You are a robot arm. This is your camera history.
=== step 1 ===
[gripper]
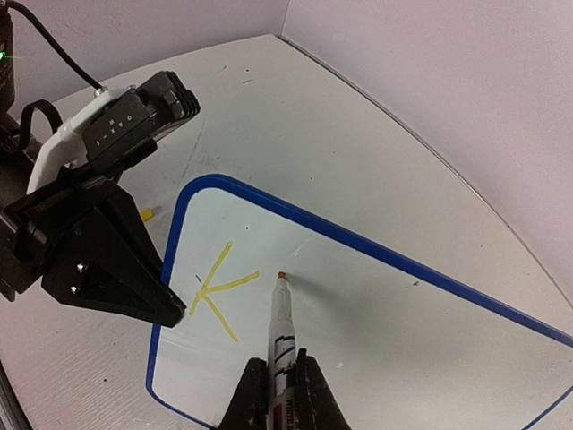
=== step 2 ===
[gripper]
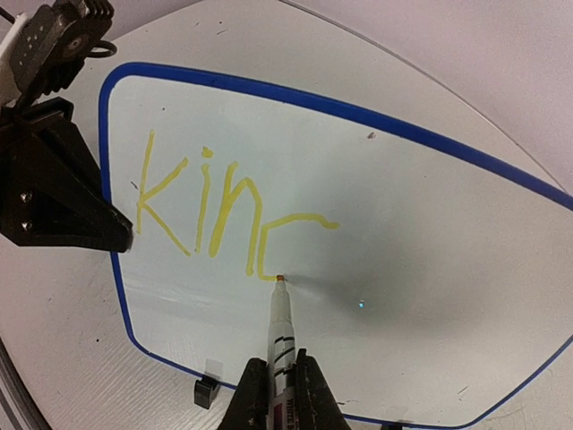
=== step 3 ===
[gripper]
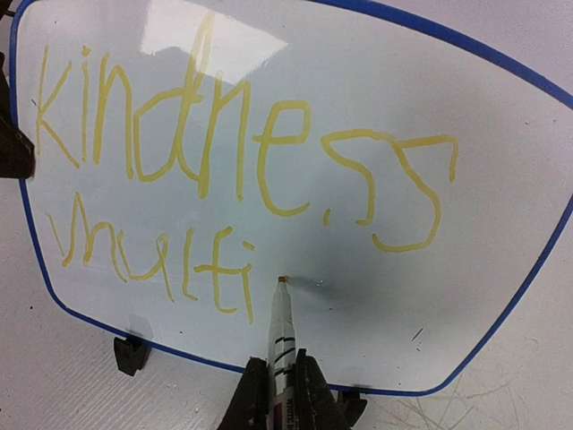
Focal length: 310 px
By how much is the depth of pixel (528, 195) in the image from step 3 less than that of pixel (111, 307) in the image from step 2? 143 millimetres
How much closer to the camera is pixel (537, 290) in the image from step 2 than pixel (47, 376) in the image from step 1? 101 millimetres
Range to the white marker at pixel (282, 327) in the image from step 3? 107 millimetres
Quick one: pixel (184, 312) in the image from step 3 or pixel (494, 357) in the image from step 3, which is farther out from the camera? Pixel (494, 357) in the image from step 3
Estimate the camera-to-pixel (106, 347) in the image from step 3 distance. 200 millimetres
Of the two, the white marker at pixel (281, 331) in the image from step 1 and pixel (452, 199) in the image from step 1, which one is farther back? Pixel (452, 199) in the image from step 1
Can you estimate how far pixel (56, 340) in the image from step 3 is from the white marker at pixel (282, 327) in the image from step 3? 213 millimetres
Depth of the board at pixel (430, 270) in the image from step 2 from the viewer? 123 millimetres
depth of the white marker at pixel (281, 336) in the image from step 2 102 millimetres
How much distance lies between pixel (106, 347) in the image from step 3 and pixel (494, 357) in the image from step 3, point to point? 344 millimetres
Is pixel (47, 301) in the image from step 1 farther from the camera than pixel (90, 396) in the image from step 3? Yep
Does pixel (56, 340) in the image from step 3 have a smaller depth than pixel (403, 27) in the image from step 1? Yep
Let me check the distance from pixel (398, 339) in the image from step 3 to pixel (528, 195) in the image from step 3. 103 millimetres
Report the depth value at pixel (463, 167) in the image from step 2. 99 millimetres
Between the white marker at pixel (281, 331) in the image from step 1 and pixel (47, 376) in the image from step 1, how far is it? 282 millimetres
